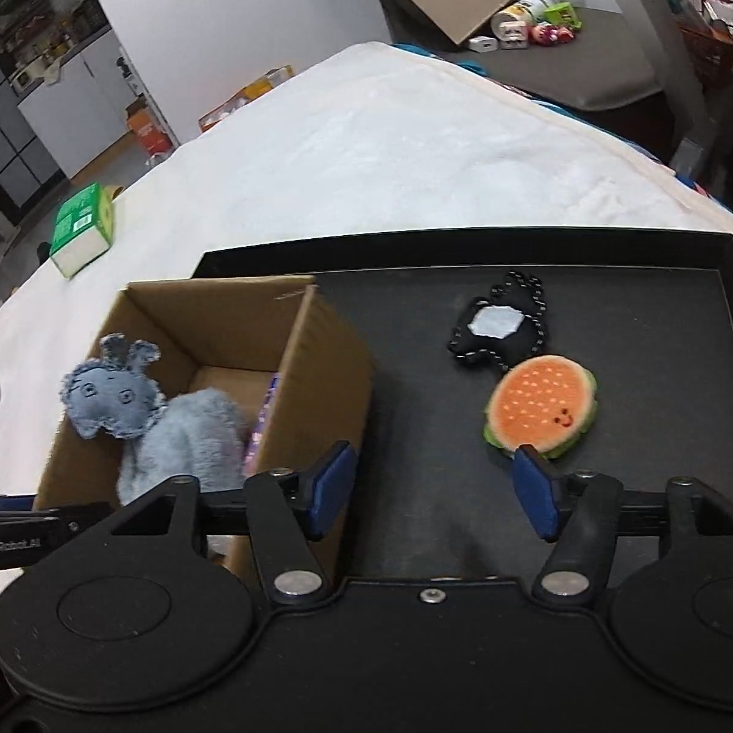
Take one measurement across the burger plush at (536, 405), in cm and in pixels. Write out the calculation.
True span ≈ 5.1 cm
Opposite edges: (499, 381), (582, 434)
Span in the image = √((582 - 499)² + (434 - 381)²) = 98 px
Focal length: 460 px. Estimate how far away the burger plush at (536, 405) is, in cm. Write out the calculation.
Distance from the camera = focal length × true span / span in the image = 460 × 5.1 / 98 = 23.9 cm
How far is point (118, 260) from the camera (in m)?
0.488
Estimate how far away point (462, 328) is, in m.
0.275
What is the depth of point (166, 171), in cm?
59.0
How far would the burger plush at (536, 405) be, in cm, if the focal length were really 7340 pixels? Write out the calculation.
Distance from the camera = focal length × true span / span in the image = 7340 × 5.1 / 98 = 382.0 cm
